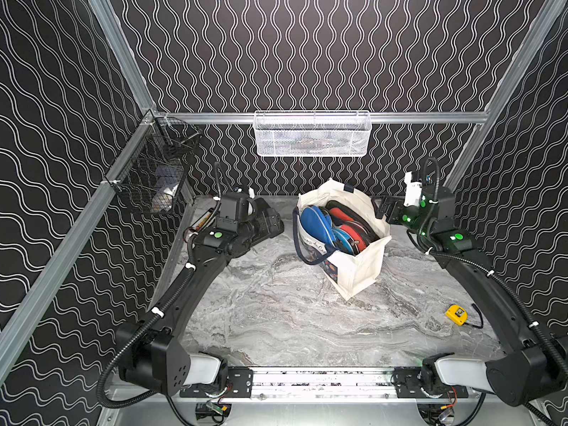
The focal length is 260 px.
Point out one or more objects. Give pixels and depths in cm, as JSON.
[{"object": "teal paddle case", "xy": [343, 243], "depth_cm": 84.8}, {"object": "royal blue paddle case", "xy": [314, 218], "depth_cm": 85.9}, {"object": "red paddle case", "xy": [360, 230], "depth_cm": 88.3}, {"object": "yellow tape measure", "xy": [454, 314], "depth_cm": 85.3}]
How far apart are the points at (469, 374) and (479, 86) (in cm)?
87.9
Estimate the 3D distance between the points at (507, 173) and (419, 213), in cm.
51.3
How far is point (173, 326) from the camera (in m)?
0.426
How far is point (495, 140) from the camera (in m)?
0.935
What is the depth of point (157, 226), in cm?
101.7
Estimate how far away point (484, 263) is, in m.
0.499
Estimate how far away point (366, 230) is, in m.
0.897
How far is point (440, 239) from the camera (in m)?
0.541
